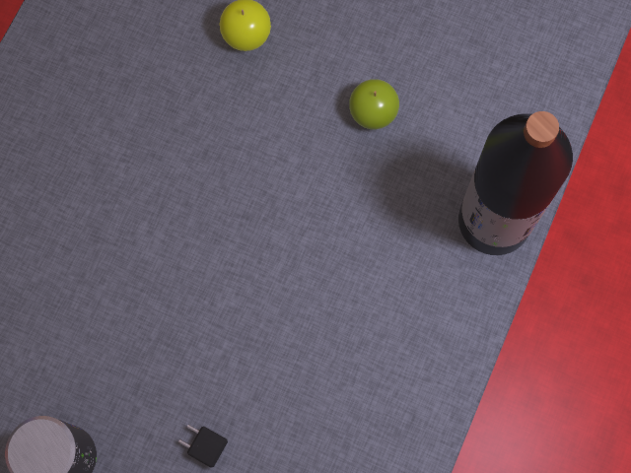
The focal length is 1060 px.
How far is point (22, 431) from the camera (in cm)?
111.5
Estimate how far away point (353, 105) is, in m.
1.276
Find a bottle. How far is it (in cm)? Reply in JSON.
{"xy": [515, 181], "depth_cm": 103.3}
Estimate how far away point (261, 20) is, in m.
1.299
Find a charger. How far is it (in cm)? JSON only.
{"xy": [205, 445], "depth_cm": 120.1}
